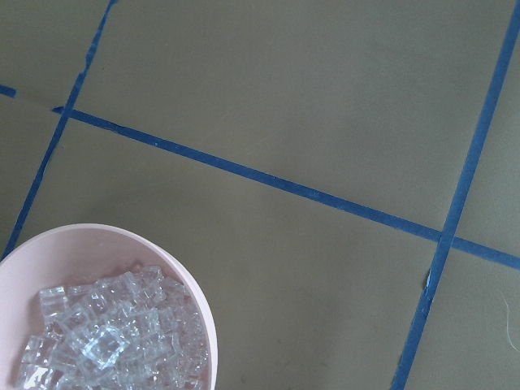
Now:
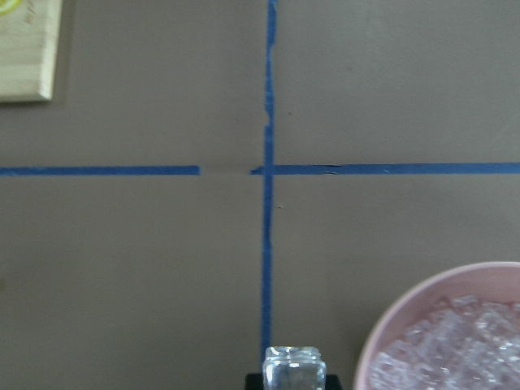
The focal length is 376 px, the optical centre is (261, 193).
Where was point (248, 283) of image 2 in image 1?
[13, 202]
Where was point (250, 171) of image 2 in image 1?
[53, 108]
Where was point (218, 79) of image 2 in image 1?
[60, 19]
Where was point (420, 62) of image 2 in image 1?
[222, 57]
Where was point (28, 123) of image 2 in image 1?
out of view
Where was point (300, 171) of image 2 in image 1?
[90, 121]
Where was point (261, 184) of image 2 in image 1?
[57, 122]
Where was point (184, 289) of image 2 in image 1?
out of view
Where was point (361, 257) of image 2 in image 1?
[106, 210]
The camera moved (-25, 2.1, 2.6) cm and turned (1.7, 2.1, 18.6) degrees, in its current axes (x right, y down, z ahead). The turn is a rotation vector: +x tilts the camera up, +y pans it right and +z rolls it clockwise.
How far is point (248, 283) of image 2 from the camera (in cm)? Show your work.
Match in image 1: (13, 202)
Lens distortion: small
With the camera's turn undone = (13, 202) rotated by (-1.7, -2.1, -18.6) degrees = (10, 297)
Parallax in x = 10 − 248 = -238 px
Pixels from centre = 10 − 261 = -251 px
Depth = (focal length × move right − pixels from centre × move ahead) ÷ parallax = (376 × (-25) − (-251) × 2.6) ÷ (-238) = (-9400 − (-652.6)) ÷ (-238) = -8747.4 ÷ (-238) = 36.8 cm
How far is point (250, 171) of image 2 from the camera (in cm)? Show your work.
Match in image 1: (53, 108)
Lens distortion: small
With the camera's turn undone = (53, 108) rotated by (-1.7, -2.1, -18.6) degrees = (21, 192)
Parallax in x = 21 − 250 = -229 px
Pixels from centre = 21 − 261 = -240 px
Depth = (focal length × move right − pixels from centre × move ahead) ÷ parallax = (376 × (-25) − (-240) × 2.6) ÷ (-229) = (-9400 − (-624)) ÷ (-229) = -8776 ÷ (-229) = 38.3 cm
